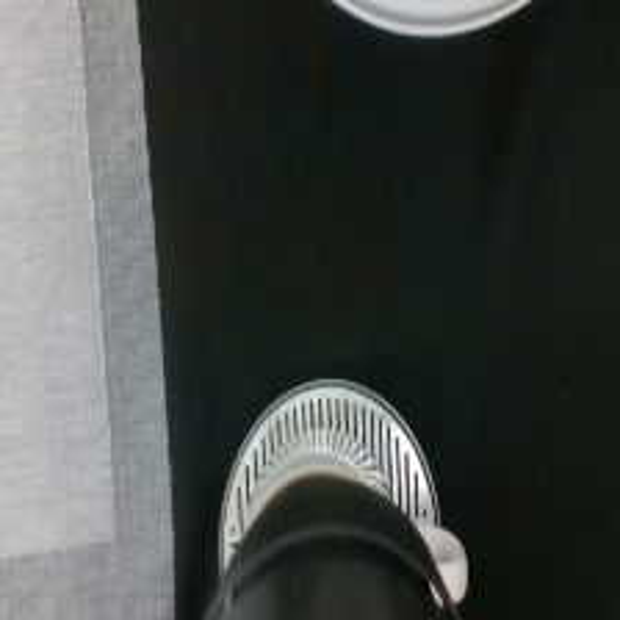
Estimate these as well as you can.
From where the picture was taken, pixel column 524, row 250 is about 48.1cm away.
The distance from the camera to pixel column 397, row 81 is 48.2cm.
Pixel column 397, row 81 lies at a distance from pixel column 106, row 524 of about 29.4cm.
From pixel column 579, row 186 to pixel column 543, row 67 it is 6.1cm.
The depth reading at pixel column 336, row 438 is 45.3cm.
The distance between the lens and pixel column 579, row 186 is 48.0cm.
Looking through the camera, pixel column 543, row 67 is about 48.0cm away.
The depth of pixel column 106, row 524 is 48.8cm.
